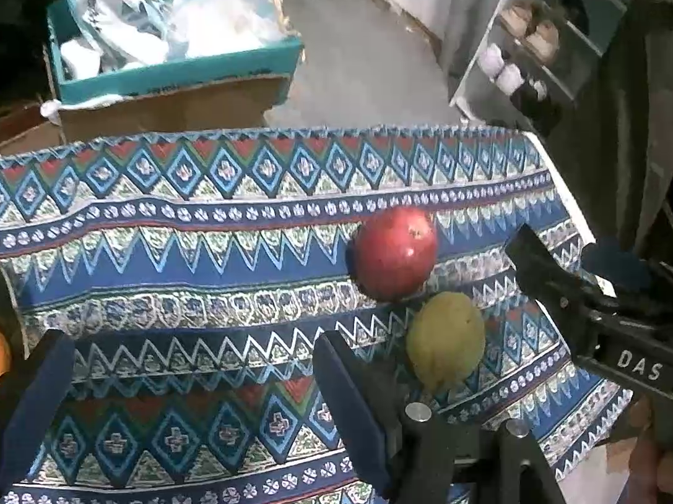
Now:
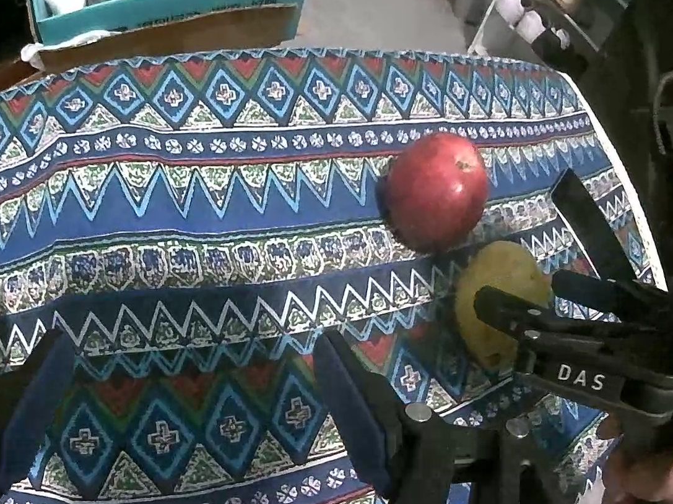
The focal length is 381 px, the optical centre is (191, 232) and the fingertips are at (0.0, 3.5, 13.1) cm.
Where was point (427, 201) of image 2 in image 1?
[384, 263]
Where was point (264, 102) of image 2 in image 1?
[257, 177]
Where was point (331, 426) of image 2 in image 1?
[305, 434]
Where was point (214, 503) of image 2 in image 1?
[215, 492]
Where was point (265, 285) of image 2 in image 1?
[254, 327]
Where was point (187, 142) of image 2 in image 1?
[195, 211]
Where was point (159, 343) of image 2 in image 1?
[174, 369]
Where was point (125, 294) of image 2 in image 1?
[148, 332]
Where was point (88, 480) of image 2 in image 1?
[118, 473]
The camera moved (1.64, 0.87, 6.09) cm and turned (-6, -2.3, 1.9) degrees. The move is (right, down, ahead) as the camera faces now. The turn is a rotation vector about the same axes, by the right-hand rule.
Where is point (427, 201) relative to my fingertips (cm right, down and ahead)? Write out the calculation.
Same point in image 1: (384, 263)
Lens distortion: too large to triangulate
Depth ~ 18.7 cm
Right of the camera ~ 13.5 cm
Down from the camera ~ -1.8 cm
From the fingertips = (right, down, depth) - fingertips = (13.5, -1.8, 18.7) - (0.0, 3.5, 13.1) = (13.5, -5.3, 5.6) cm
Would the fingertips close on that exact spot? no
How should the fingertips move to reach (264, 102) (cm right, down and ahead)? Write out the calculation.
Same point in image 1: (257, 177)
Lens distortion: too large to triangulate
Depth ~ 25.5 cm
Right of the camera ~ 5.2 cm
Down from the camera ~ -9.2 cm
From the fingertips = (right, down, depth) - fingertips = (5.2, -9.2, 25.5) - (0.0, 3.5, 13.1) = (5.2, -12.7, 12.4) cm
Would the fingertips close on that exact spot? no
